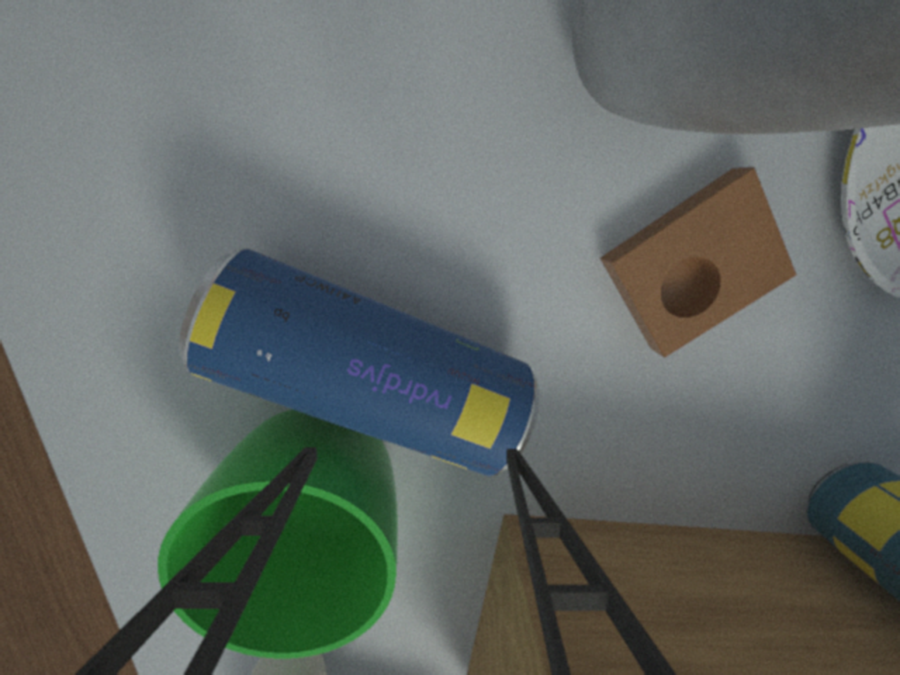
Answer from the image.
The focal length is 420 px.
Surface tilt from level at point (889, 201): 0 deg
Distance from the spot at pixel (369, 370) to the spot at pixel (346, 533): 5.0 inches
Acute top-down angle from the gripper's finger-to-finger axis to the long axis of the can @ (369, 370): 24 deg
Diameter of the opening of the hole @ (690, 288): 1.1 inches
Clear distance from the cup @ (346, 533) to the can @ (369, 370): 0.4 inches
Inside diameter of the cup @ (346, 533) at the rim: 3.3 inches
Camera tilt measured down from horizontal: 70 deg
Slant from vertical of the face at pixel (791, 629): 0 deg
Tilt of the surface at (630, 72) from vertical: 7 deg
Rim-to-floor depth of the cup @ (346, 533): 2.4 inches
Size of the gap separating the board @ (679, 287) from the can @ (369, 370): 2.2 inches
